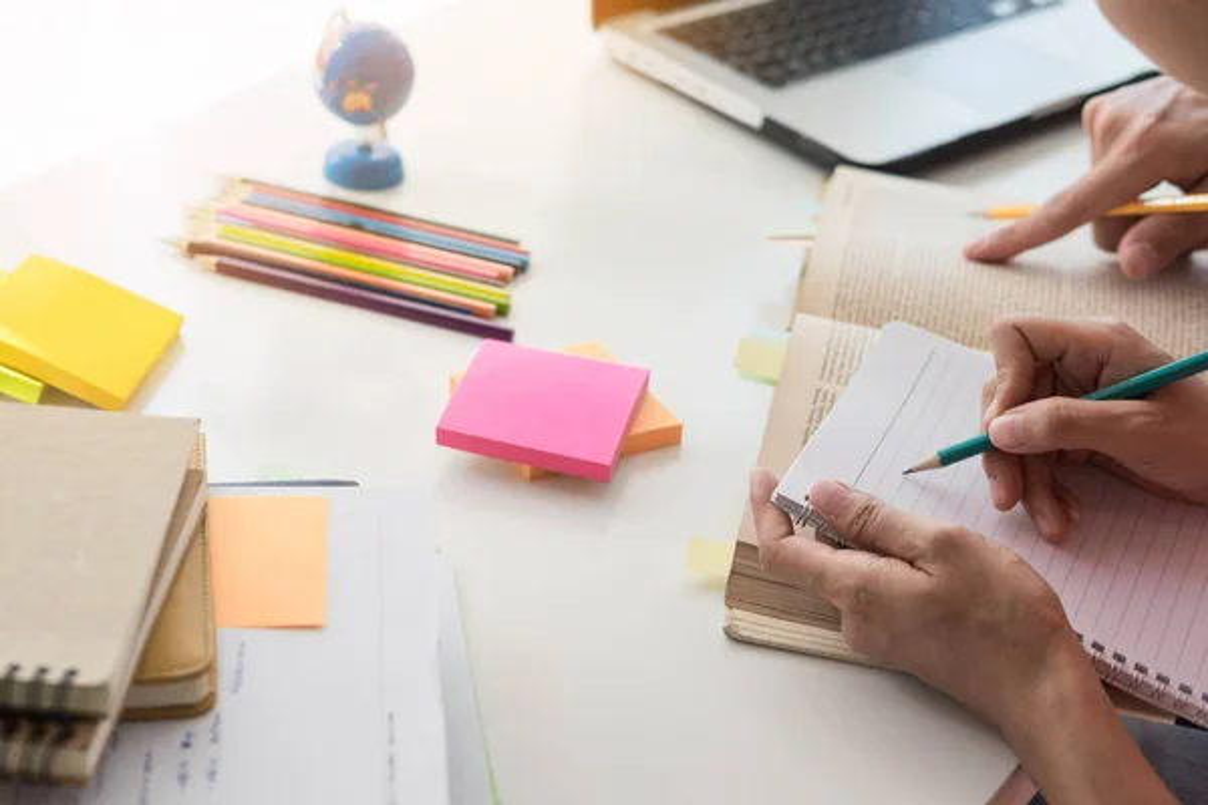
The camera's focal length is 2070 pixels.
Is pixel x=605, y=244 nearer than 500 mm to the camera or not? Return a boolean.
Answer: false
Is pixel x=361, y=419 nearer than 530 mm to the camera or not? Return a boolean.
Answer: false
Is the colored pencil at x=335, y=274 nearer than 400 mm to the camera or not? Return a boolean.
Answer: false
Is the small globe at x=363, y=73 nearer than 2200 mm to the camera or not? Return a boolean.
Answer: true
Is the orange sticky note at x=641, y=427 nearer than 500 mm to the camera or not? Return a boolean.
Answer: false
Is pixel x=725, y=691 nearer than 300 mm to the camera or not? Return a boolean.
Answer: false
